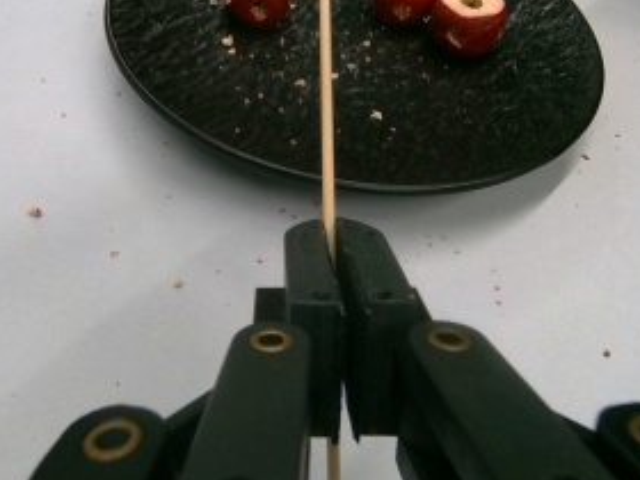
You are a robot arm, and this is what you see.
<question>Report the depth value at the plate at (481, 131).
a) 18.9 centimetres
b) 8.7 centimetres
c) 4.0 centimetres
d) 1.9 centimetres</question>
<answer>a</answer>
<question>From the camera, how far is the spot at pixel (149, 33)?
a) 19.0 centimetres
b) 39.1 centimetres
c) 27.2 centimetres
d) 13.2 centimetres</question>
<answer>a</answer>
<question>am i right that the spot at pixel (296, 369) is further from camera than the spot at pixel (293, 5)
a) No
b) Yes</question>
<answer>a</answer>
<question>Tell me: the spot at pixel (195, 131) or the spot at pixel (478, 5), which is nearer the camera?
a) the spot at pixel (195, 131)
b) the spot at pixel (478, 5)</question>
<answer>a</answer>
